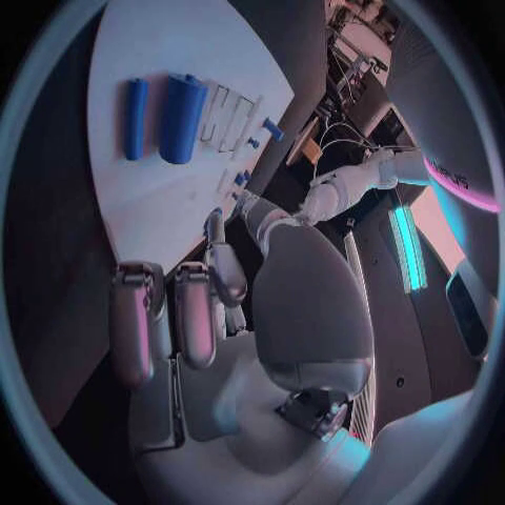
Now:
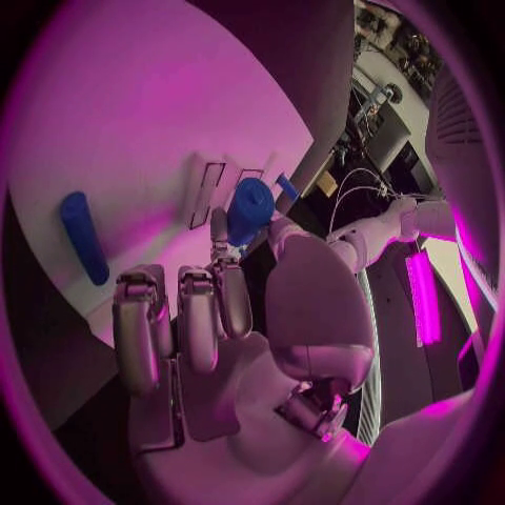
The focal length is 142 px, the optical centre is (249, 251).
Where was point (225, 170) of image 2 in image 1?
[229, 96]
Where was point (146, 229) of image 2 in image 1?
hidden
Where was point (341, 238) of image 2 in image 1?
[323, 182]
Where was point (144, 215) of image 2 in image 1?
hidden
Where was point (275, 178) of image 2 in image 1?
[262, 122]
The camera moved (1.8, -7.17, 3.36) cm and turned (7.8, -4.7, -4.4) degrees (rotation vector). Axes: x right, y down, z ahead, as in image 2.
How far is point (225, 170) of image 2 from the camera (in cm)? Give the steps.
Match in image 1: (229, 96)
Lens distortion: too large to triangulate
Estimated depth: about 10.5 cm
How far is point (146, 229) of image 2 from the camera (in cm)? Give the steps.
Match in image 1: hidden, so can't triangulate
Estimated depth: about 9.2 cm
